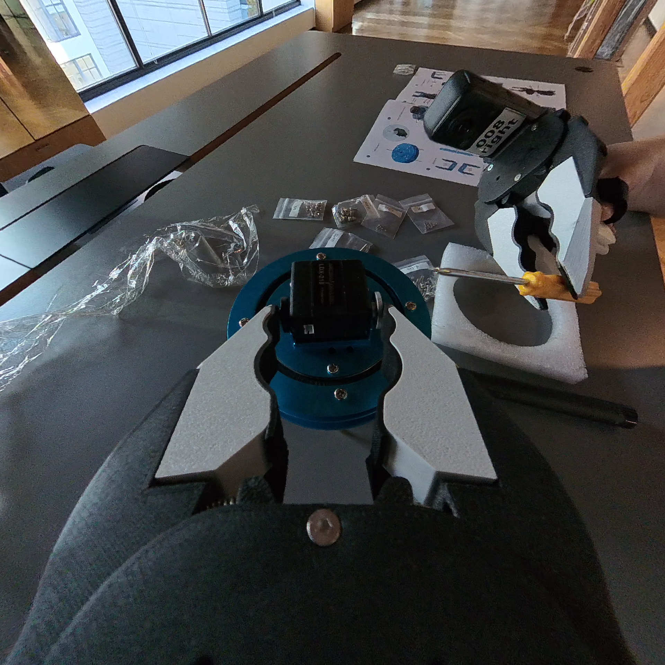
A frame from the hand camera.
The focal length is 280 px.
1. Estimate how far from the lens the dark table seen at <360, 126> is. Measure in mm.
roughly 464 mm
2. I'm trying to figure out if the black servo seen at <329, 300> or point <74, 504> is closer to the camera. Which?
the black servo seen at <329, 300>
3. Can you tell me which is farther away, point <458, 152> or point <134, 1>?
point <134, 1>
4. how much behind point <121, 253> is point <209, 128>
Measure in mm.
roughly 163 mm
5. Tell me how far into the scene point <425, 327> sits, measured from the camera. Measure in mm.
roughly 164 mm
